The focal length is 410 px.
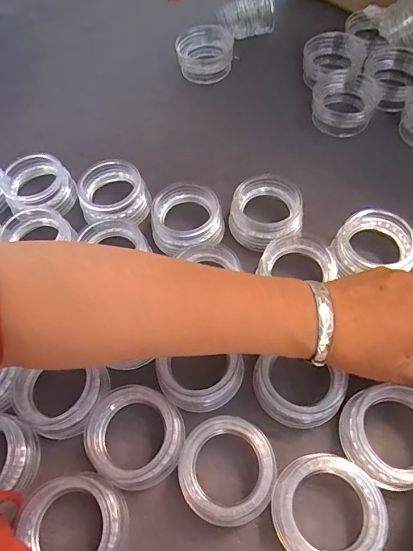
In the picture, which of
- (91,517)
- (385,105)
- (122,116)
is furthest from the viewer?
(122,116)

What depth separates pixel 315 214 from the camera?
0.388 meters

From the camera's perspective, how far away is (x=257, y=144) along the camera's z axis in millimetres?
464

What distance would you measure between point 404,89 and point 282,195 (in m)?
0.201

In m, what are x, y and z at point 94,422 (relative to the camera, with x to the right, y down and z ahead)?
(-0.079, 0.104, 0.287)

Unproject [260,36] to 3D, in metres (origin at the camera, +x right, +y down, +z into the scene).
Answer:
(0.072, -0.320, 0.544)

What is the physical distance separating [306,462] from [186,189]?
24.4 cm

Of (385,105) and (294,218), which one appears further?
(385,105)

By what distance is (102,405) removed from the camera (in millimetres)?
291

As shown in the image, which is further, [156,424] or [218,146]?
[218,146]

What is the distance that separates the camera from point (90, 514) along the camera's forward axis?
0.913ft

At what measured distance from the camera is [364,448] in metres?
0.272

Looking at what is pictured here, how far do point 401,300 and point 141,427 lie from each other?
0.670 feet

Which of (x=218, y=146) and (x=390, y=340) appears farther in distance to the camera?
(x=218, y=146)

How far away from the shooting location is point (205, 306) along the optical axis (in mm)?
243

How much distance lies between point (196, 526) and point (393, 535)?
5.04 inches

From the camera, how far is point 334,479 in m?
0.279

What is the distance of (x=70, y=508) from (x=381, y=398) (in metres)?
0.229

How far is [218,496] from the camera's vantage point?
279 mm

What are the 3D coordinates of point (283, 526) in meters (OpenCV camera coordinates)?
(0.049, 0.158, 0.255)

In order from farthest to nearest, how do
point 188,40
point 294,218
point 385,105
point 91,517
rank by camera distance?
point 188,40 → point 385,105 → point 294,218 → point 91,517

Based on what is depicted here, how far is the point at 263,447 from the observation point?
27.4cm
